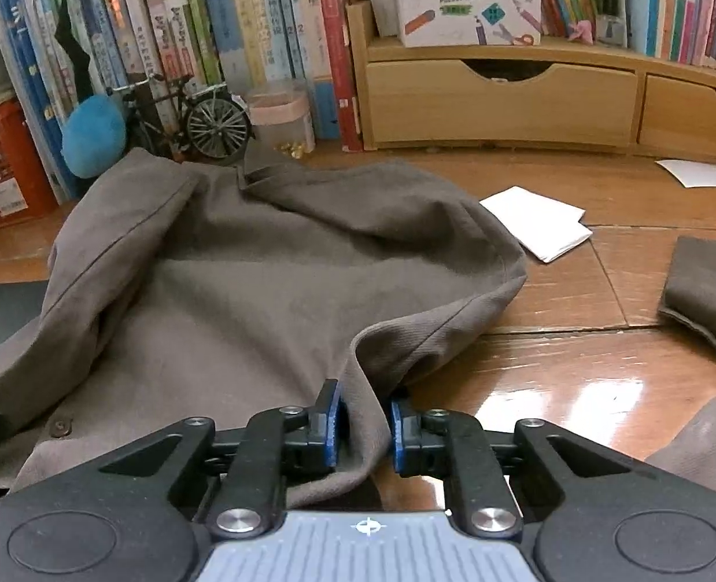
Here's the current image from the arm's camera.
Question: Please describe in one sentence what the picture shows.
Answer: The picture shows a two-fingered gripper at a grey-brown garment spread on a glossy wooden surface, with a row of books, a model bicycle and a wooden drawer unit in the background.

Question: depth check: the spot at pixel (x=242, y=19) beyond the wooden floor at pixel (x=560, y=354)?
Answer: Yep

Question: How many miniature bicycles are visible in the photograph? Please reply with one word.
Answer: One

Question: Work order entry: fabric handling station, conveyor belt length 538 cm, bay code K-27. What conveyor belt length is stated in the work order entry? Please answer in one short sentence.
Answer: The stated conveyor belt length is 538 cm.

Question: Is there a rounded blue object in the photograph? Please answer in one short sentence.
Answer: Yes, there is a rounded blue object in the photograph.

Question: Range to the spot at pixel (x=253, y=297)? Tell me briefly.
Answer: Estimated at 20.2 cm.

